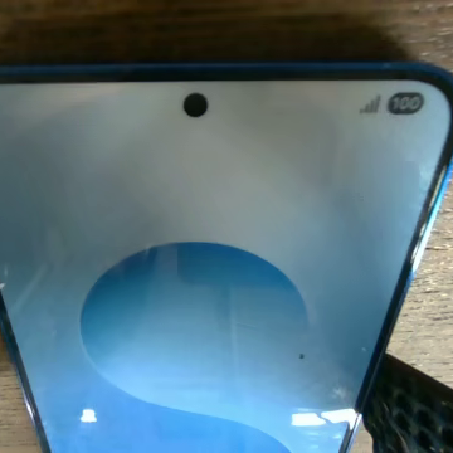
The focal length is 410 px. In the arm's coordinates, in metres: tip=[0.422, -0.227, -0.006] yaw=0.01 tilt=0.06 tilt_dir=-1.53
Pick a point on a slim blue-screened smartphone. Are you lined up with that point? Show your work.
Slim blue-screened smartphone: pixel (200, 199)
Where the gripper would land: (174, 371)
Error right in the picture ≈ 0.004 m
Error up in the picture ≈ 0.049 m
Picture right, in the arm's axes = (cos(yaw), sin(yaw)) = (cos(0.01), sin(0.01)) = (1.000, 0.010)
Picture up, in the arm's axes = (-sin(yaw), cos(yaw)) = (-0.010, 1.000)
Move = error right × picture right + error up × picture up = 0.004 × (1.000, 0.010) + 0.049 × (-0.010, 1.000) = (0.004, 0.049) m
Target = tip + move = (0.422, -0.227) + (0.004, 0.049) = (0.426, -0.178) m
Length of the move = √(0.004² + 0.049²) = 0.049 m
Lined up (within 0.02 m)? 0.049 ≥ 0.02, so no
